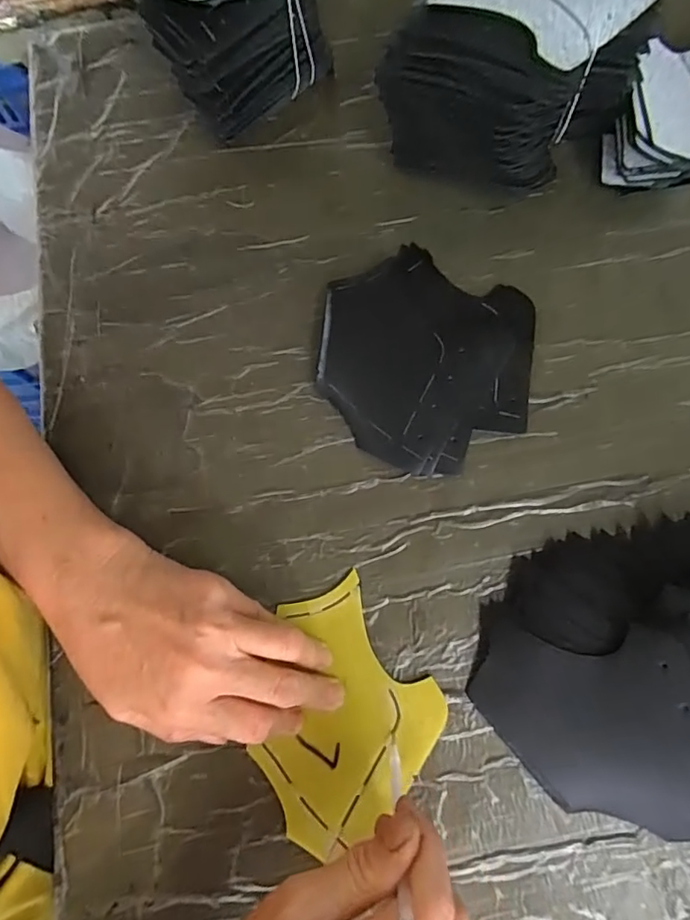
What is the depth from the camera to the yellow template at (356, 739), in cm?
30.5
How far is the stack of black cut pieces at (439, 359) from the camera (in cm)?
35.5
